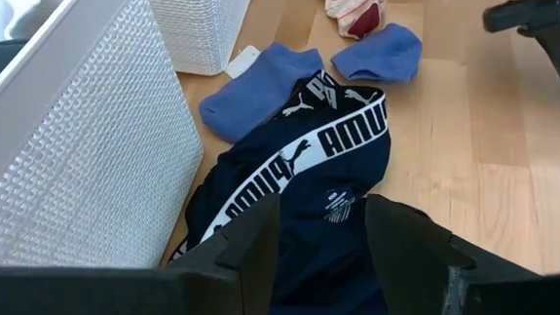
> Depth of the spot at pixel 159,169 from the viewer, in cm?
Approximately 24.8 centimetres.
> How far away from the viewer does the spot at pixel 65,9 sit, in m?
Looks like 0.135 metres.
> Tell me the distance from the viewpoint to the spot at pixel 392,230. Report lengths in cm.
Somewhere near 8.1 centimetres.
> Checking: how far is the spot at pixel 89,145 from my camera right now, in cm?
It's roughly 16.8 centimetres from the lens.
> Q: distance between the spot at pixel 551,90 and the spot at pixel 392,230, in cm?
Looks like 34.4 centimetres.
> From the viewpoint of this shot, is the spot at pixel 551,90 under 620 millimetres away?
yes
